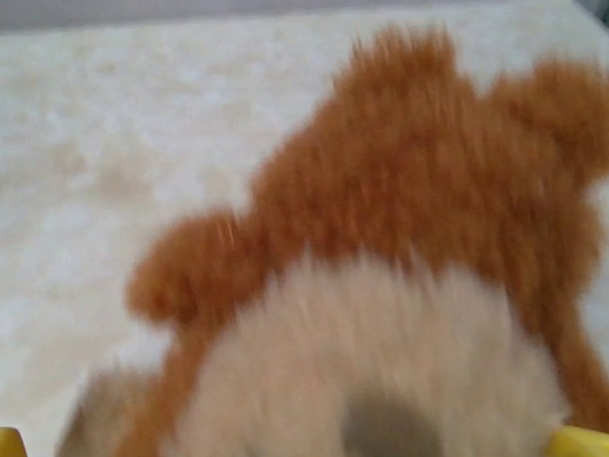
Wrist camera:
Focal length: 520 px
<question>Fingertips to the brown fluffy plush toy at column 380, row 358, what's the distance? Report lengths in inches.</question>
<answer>Around 1.0 inches</answer>
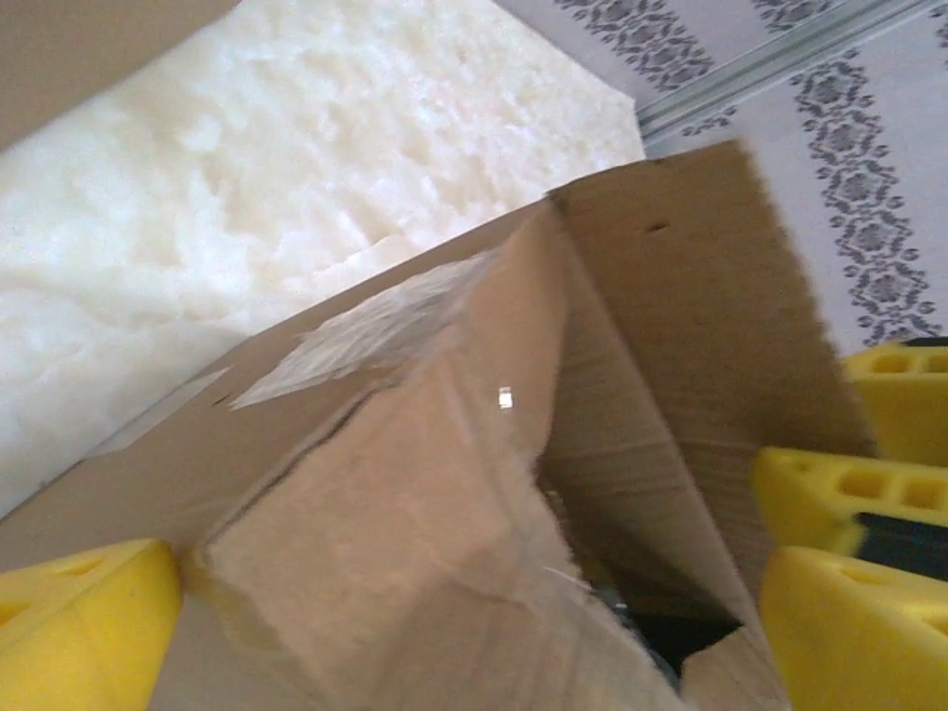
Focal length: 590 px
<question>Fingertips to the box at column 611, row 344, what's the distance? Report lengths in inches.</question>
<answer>Around 4.0 inches</answer>
